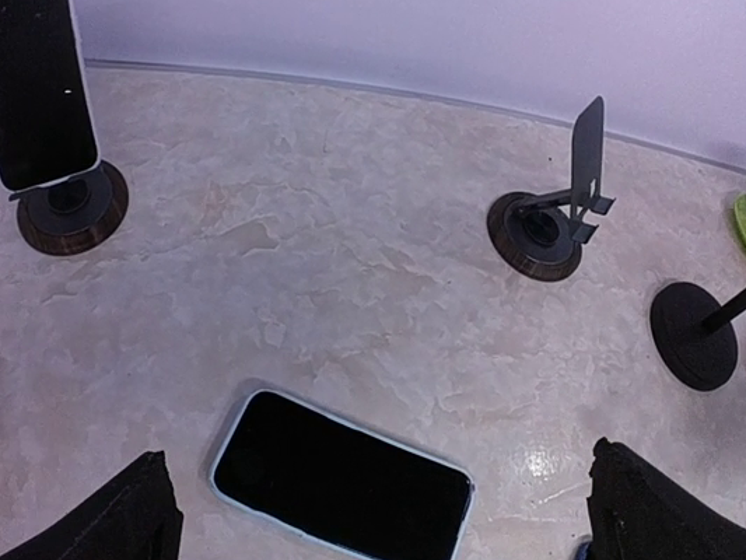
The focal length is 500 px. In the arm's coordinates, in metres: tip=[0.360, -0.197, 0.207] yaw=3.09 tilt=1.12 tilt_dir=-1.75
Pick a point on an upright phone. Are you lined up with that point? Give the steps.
Upright phone: at (27, 69)
Going straight down, the gripper lands at: (296, 530)
Error right in the image ≈ -0.195 m
Error up in the image ≈ 0.204 m
Image right, in the arm's axes = (cos(yaw), sin(yaw)) = (cos(3.09), sin(3.09)) = (-0.999, 0.052)
Image up, in the arm's axes = (-sin(yaw), cos(yaw)) = (-0.052, -0.999)
Move = error right * image right + error up * image up = -0.195 * (-0.999, 0.052) + 0.204 * (-0.052, -0.999) = (0.184, -0.214) m
New position = tip + move = (0.360, -0.197) + (0.184, -0.214) = (0.544, -0.411) m
Distance to move = sqrt(0.184^2 + (-0.214)^2) = 0.282 m
Lined up (within 0.02 m)? 0.282 >= 0.02, so no
